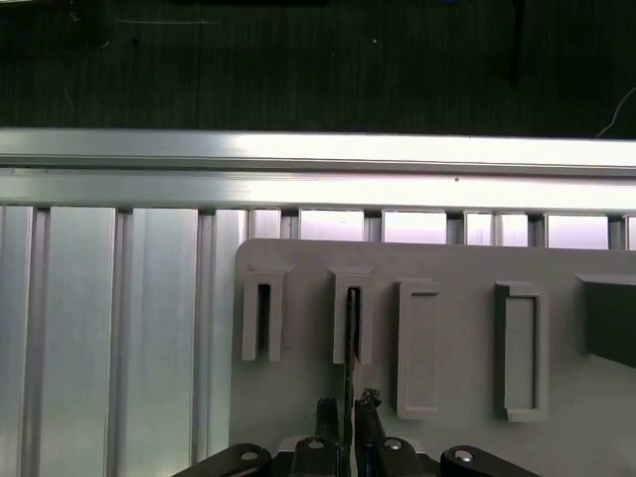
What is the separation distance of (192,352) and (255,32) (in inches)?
40.94

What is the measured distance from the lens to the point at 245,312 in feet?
0.516

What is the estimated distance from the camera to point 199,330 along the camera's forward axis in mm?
184

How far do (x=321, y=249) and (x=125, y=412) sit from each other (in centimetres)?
11.9

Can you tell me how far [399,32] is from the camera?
3.388ft

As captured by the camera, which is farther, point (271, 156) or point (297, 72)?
point (297, 72)

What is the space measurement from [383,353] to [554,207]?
10.9cm

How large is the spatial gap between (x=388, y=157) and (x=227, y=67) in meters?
0.967

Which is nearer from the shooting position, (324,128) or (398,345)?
(398,345)

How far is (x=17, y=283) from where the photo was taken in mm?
184

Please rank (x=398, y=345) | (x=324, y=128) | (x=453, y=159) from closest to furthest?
(x=398, y=345)
(x=453, y=159)
(x=324, y=128)

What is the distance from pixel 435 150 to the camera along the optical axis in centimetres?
18.9

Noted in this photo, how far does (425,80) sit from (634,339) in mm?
1003

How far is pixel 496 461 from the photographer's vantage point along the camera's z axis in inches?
4.04

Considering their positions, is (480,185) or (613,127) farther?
(613,127)

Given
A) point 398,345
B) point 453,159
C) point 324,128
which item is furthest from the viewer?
point 324,128

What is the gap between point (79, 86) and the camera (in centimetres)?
101.5

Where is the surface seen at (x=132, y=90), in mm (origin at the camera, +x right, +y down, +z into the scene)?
(-478, -398, 1015)

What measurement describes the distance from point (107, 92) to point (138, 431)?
106.6 cm

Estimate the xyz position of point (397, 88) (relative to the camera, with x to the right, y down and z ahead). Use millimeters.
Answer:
(210, -404, 1023)

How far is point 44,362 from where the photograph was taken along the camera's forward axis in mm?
183

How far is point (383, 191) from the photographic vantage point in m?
0.189

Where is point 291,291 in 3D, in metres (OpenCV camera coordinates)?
(-0.011, 0.022, 0.179)
